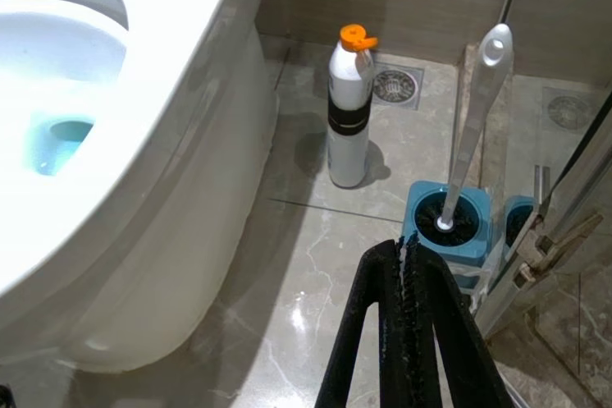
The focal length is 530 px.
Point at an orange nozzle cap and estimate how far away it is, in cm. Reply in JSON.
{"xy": [358, 43], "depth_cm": 62.9}
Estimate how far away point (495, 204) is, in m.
0.61
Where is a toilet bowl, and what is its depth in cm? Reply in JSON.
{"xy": [47, 121], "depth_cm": 60.6}
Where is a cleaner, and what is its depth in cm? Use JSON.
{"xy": [350, 84], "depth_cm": 67.0}
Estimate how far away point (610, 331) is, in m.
0.73
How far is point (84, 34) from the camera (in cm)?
54.3
